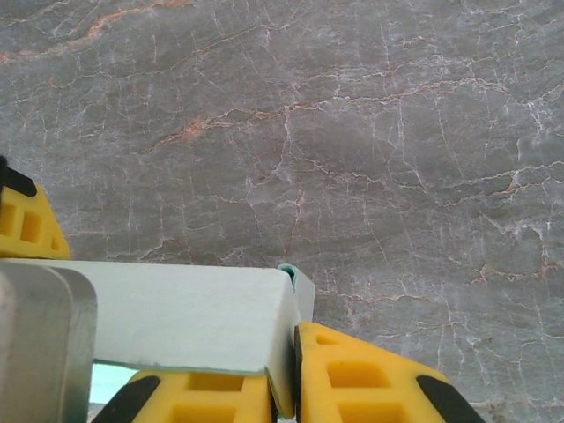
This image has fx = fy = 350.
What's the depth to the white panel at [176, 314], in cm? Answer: The camera is 8.0 cm from the white panel at [176, 314].
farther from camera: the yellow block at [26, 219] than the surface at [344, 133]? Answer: No
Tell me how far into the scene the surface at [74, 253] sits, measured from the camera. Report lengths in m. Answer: The depth is 0.218 m.
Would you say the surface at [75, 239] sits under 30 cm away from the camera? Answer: Yes
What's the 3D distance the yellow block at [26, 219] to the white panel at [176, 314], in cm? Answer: 8.1 cm
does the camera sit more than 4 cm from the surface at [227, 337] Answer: Yes
